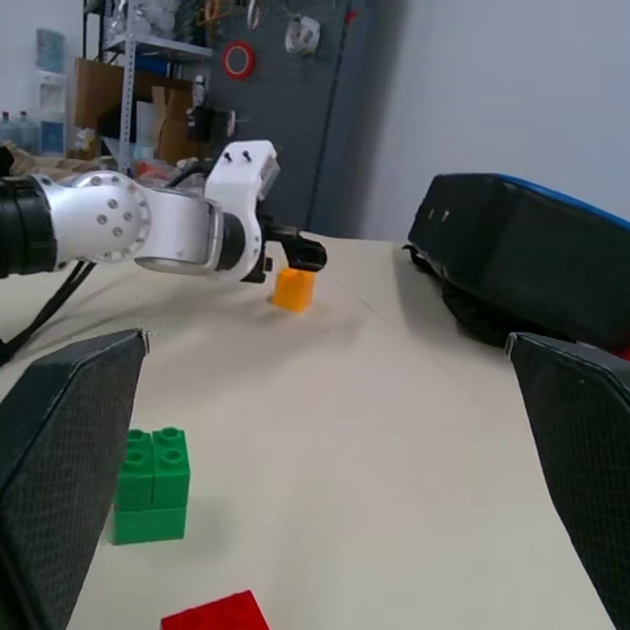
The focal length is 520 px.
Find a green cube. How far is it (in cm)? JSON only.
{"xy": [135, 482], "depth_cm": 22.8}
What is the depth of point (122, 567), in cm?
22.5
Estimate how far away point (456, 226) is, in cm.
55.1
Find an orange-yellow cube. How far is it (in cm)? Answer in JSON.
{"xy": [295, 285], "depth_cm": 53.3}
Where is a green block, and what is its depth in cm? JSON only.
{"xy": [143, 525], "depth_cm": 23.6}
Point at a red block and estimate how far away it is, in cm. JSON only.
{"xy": [238, 610], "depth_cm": 17.4}
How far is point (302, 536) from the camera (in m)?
0.259
